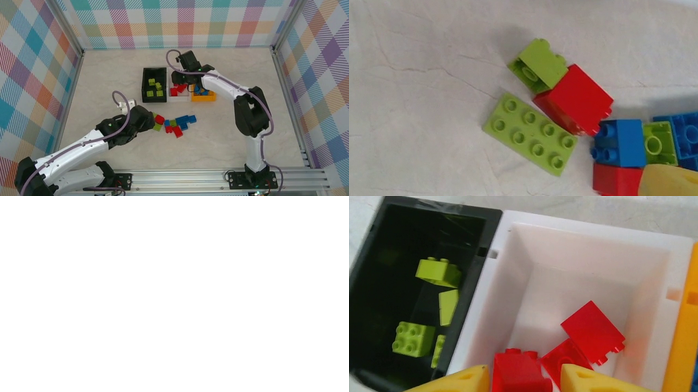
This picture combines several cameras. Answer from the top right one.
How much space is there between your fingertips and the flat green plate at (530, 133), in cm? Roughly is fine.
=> 13 centimeters away.
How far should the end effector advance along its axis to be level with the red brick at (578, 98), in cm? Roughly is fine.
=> Around 11 centimeters forward.
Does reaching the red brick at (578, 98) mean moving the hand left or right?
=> Should be right.
